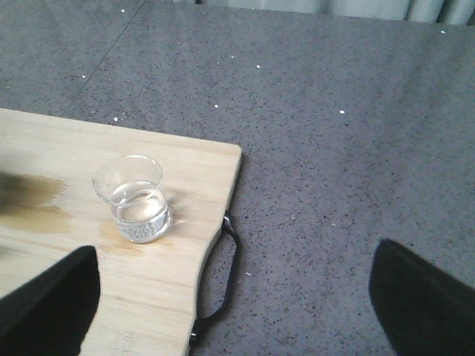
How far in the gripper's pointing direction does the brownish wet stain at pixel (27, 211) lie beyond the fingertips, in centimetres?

Roughly 19.7 cm

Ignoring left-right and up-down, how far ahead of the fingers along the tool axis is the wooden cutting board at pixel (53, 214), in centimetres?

Roughly 19.3 cm

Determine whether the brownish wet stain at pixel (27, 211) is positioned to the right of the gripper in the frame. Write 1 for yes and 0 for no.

0

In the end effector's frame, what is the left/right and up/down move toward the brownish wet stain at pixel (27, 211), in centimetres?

18.7 cm to the left, 7.8 cm down

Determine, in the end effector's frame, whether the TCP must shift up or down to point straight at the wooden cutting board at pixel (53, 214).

Down

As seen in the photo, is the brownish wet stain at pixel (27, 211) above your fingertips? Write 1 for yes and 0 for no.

1

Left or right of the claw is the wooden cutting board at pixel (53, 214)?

Left

